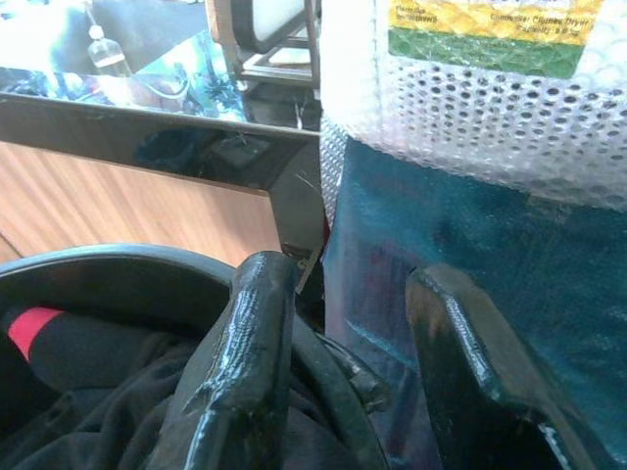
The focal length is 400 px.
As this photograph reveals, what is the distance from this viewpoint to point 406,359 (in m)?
0.370

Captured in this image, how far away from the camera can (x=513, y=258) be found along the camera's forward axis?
0.251 meters

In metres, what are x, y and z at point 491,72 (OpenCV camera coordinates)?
(0.079, -0.072, 0.176)

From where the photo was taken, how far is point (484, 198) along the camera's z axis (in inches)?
9.26

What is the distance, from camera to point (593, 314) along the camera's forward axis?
0.246 metres

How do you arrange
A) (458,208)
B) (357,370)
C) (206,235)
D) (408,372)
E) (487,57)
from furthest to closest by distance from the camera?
(206,235), (408,372), (458,208), (487,57), (357,370)

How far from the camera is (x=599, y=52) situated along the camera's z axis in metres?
0.151

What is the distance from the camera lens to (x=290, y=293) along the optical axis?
84mm

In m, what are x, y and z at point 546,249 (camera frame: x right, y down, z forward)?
(0.138, 0.009, 0.235)

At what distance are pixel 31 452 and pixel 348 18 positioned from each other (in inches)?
9.72

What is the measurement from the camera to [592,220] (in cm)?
21.0

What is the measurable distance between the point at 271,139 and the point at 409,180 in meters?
0.215

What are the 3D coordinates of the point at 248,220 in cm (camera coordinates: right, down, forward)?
(-9.5, -2.0, 56.2)

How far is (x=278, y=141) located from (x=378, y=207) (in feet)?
0.588

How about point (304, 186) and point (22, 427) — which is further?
point (304, 186)

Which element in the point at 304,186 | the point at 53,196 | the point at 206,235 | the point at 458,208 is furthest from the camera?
the point at 53,196

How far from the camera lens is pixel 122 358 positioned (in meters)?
0.193

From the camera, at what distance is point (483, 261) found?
0.264 metres

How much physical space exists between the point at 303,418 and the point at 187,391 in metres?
0.059

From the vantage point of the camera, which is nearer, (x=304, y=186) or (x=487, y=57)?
(x=487, y=57)

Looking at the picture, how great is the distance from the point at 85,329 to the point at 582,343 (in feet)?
0.988

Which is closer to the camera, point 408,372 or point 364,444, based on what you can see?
point 364,444

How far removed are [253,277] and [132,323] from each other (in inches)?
6.03
